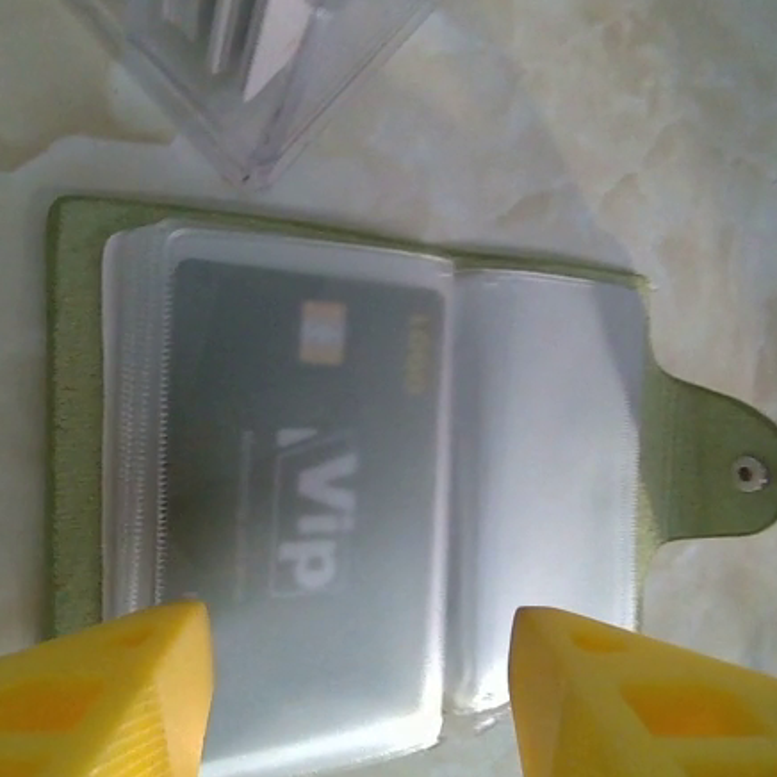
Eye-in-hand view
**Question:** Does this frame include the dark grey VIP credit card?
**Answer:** yes

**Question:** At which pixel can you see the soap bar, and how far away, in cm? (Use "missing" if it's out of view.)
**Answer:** missing

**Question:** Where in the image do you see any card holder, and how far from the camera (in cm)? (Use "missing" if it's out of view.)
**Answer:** column 385, row 487, 13.6 cm

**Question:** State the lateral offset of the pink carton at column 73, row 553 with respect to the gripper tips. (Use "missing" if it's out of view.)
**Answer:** missing

